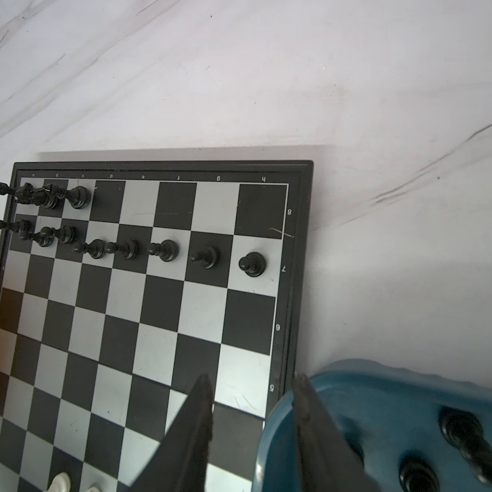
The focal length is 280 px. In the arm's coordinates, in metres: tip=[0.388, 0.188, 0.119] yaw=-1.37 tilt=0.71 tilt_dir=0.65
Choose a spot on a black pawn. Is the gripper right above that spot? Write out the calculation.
Black pawn: pixel (253, 262)
Going straight down, the gripper lands at: (294, 340)
Offset right in the image ≈ -0.021 m
Offset up in the image ≈ 0.045 m
Image right, in the arm's axes = (cos(yaw), sin(yaw)) = (cos(-1.37), sin(-1.37)) = (0.199, -0.980)
Image up, in the arm's axes = (-sin(yaw), cos(yaw)) = (0.980, 0.199)
Move = offset right × image right + offset up × image up = -0.021 × (0.199, -0.980) + 0.045 × (0.980, 0.199) = (0.040, 0.030) m
Goal = tip + move = (0.388, 0.188) + (0.040, 0.030) = (0.428, 0.218) m
Distance to move = √(0.040² + 0.030²) = 0.050 m
Lined up (within 0.02 m)? 0.050 ≥ 0.02, so no
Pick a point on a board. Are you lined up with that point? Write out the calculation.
Board: pixel (105, 333)
Going straight down, the gripper lands at: (294, 340)
Offset right in the image ≈ -0.155 m
Offset up in the image ≈ -0.005 m (measured parallel to the ground, though from here the point appears above the landing spot)
Image right, in the arm's axes = (cos(yaw), sin(yaw)) = (cos(-1.37), sin(-1.37)) = (0.199, -0.980)
Image up, in the arm's axes = (-sin(yaw), cos(yaw)) = (0.980, 0.199)
Move = offset right × image right + offset up × image up = -0.155 × (0.199, -0.980) + (-0.005) × (0.980, 0.199) = (-0.036, 0.151) m
Goal = tip + move = (0.388, 0.188) + (-0.036, 0.151) = (0.352, 0.339) m
Distance to move = √((-0.036)² + 0.151²) = 0.155 m
Lined up (within 0.02 m)? 0.155 ≥ 0.02, so no
